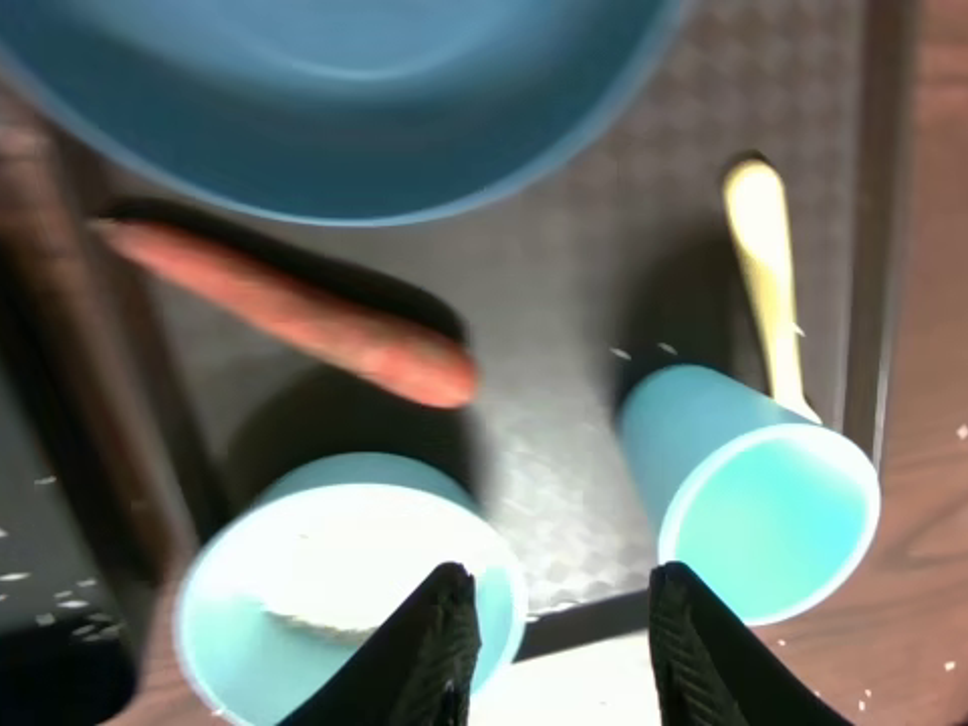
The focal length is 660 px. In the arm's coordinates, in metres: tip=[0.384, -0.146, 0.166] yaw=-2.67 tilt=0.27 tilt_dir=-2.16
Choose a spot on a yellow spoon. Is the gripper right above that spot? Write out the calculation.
Yellow spoon: at (755, 184)
Going straight down, the gripper lands at: (450, 313)
Error right in the picture ≈ 0.119 m
Error up in the picture ≈ 0.048 m
Picture right, in the arm's axes = (cos(yaw), sin(yaw)) = (cos(-2.67), sin(-2.67)) = (-0.891, -0.454)
Picture up, in the arm's axes = (-sin(yaw), cos(yaw)) = (0.454, -0.891)
Move = error right × picture right + error up × picture up = 0.119 × (-0.891, -0.454) + 0.048 × (0.454, -0.891) = (-0.084, -0.097) m
New position = tip + move = (0.384, -0.146) + (-0.084, -0.097) = (0.300, -0.243) m
Length of the move = √((-0.084)² + (-0.097)²) = 0.128 m
Lined up (within 0.02 m)? 0.128 ≥ 0.02, so no
